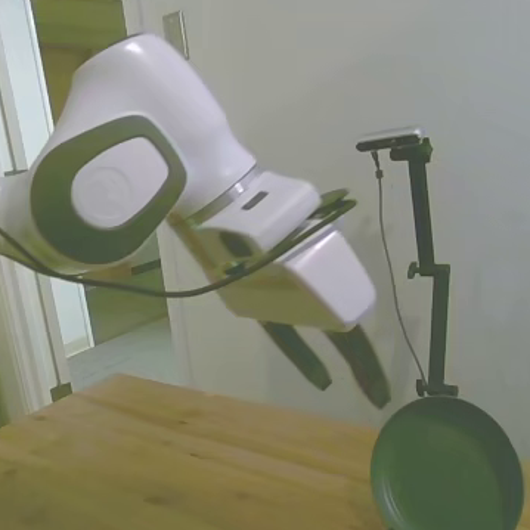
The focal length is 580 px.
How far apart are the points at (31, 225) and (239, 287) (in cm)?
19.6
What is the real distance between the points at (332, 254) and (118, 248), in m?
0.15
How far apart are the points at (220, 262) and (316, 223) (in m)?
0.08
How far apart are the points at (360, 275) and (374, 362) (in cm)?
9.7
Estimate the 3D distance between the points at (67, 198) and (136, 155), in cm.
5.4
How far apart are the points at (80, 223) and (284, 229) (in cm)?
13.6
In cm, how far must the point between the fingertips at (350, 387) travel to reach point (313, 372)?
4.3
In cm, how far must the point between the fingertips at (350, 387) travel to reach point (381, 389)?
4.9
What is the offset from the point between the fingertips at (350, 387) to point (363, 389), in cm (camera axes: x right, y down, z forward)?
-0.2, -0.6, -5.1
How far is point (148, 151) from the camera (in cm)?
38.9
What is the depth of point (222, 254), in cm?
43.8
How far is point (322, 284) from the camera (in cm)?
39.6
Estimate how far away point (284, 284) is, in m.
0.44
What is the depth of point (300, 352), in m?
0.55
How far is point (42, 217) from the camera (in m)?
0.38
